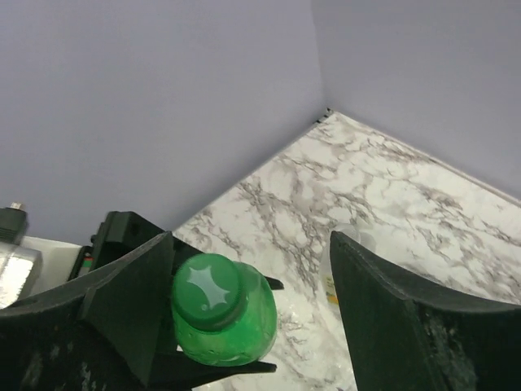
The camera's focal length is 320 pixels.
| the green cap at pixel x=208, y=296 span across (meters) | 0.029 |
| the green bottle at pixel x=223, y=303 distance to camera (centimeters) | 12.5 |
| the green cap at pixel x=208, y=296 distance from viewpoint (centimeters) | 12.6 |
